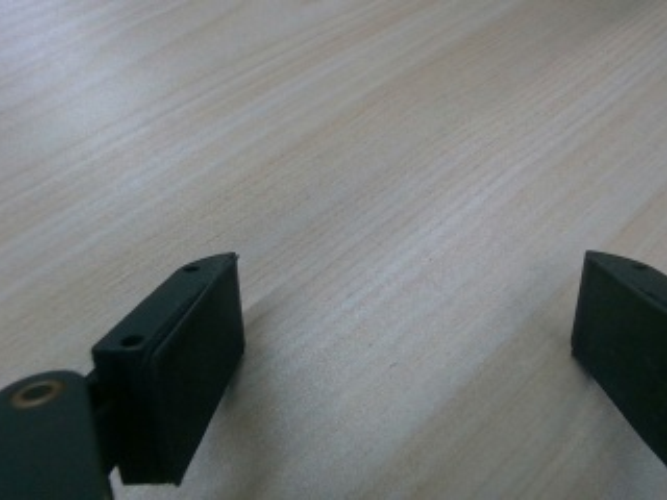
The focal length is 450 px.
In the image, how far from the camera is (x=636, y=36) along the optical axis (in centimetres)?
15.1

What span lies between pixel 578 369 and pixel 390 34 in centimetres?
12.4

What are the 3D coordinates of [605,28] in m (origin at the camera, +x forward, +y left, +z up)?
(0.154, -0.098, 0.080)

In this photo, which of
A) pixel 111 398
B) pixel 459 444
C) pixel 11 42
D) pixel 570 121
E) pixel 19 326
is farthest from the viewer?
pixel 11 42

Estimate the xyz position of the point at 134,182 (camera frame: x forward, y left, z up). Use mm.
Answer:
(132, 55, 19)

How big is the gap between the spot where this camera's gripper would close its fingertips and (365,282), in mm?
12

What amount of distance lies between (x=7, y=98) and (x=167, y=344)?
0.132 metres

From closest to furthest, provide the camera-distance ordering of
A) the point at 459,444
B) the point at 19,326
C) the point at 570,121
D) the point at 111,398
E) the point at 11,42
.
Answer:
the point at 111,398 < the point at 459,444 < the point at 19,326 < the point at 570,121 < the point at 11,42

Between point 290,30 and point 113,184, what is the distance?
8.1cm

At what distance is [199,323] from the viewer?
7.5cm

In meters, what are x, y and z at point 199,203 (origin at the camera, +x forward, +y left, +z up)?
(0.127, 0.036, 0.013)

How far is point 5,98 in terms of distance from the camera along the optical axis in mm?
152

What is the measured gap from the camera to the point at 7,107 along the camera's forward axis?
150 mm

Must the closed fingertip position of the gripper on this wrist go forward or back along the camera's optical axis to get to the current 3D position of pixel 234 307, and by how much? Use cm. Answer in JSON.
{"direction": "back", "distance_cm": 2.4}

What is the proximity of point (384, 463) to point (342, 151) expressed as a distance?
84 mm

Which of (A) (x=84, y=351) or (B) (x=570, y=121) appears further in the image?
(B) (x=570, y=121)

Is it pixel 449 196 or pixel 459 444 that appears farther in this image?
pixel 449 196

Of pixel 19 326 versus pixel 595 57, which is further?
pixel 595 57

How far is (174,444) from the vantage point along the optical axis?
0.068 meters

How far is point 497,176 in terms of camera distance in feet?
0.410

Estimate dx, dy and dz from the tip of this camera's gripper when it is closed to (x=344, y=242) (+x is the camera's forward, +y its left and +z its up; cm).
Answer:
(0.5, 1.7, 0.9)

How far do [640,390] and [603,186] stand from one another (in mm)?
71

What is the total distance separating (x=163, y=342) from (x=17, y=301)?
0.239 ft

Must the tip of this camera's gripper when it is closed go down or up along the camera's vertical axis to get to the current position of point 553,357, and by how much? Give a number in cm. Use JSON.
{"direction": "down", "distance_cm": 1.7}

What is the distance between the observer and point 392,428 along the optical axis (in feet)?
0.311

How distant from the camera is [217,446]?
3.78 inches

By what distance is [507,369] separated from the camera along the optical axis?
98 mm
